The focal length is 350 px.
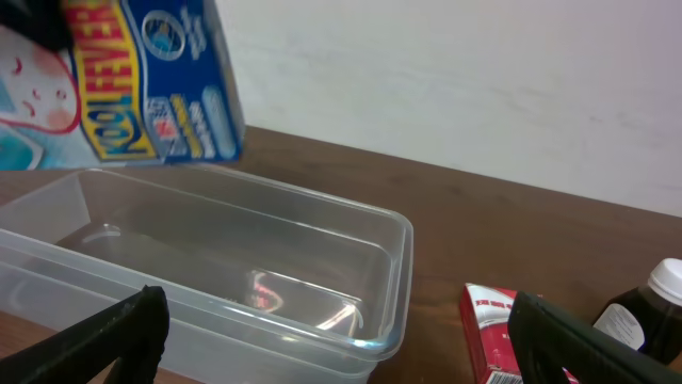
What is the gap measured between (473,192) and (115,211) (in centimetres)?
48.2

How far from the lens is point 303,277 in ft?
1.104

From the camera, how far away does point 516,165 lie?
1.895ft

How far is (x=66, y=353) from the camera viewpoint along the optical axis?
61 mm

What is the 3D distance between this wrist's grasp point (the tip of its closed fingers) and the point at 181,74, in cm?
15.6

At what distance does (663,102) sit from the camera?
1.620ft

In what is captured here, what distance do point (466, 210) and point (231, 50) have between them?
1.479 ft

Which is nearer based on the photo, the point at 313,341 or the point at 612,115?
the point at 313,341

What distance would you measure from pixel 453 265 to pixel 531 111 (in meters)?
0.303

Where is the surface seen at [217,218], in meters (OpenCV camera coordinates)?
(-0.119, 0.027, 0.341)

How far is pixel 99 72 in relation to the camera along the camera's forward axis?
0.182 m

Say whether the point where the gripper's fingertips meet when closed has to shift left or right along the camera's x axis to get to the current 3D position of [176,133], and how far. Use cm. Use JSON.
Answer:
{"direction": "left", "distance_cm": 9.4}

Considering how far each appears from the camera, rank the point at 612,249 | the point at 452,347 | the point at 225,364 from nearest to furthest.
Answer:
1. the point at 225,364
2. the point at 452,347
3. the point at 612,249

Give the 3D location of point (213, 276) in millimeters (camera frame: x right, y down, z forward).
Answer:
(-118, 82, 326)

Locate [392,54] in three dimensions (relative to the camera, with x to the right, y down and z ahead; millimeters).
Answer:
(84, -208, 529)

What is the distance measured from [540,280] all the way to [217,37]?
1.315 feet

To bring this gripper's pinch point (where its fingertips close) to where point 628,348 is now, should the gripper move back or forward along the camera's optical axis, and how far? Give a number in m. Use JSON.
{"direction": "back", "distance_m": 0.030}

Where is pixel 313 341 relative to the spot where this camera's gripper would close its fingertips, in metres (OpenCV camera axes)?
(-0.013, 0.047, 0.092)

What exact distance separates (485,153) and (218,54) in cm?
50.0

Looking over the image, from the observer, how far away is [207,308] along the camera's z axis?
206mm

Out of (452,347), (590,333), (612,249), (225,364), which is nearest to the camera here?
(590,333)

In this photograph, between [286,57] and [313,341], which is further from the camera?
[286,57]

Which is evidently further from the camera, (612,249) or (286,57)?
(286,57)

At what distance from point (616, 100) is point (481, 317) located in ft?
1.416

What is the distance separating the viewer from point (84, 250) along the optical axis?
0.333 metres

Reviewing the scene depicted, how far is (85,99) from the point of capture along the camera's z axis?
0.191 m

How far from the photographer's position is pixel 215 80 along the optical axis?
0.188 metres
